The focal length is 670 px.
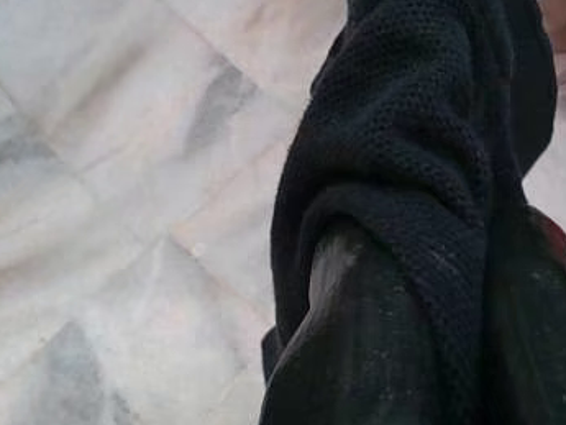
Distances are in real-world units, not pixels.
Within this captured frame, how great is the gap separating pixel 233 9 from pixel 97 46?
0.831ft

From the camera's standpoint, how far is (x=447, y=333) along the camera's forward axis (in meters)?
0.061

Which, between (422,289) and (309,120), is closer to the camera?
(422,289)

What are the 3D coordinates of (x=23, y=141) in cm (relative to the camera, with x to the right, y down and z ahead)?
(-42.4, -11.9, 116.6)

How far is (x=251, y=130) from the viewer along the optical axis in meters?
1.107

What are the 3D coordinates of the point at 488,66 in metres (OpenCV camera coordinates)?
(0.029, -0.021, 0.091)

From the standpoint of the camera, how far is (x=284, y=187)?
0.325 ft

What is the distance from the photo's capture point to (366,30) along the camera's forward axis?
0.090 m

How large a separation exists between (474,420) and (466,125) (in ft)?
0.117

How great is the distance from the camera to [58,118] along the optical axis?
117.8 centimetres

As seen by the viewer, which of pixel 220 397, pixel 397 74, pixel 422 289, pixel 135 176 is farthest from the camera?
pixel 135 176

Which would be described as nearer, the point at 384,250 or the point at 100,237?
the point at 384,250

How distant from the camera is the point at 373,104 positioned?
0.271 feet

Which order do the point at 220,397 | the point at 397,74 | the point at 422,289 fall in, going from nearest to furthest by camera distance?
the point at 422,289
the point at 397,74
the point at 220,397

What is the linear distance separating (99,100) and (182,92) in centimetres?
14.4

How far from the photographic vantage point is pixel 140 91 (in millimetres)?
1180

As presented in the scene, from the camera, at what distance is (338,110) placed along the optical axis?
90 mm

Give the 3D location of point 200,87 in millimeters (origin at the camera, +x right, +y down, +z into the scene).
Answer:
(-138, -216, 1165)

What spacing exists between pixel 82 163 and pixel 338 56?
108.4cm

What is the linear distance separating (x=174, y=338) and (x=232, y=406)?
12.9cm

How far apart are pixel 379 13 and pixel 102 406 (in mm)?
926

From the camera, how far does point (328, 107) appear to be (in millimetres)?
93
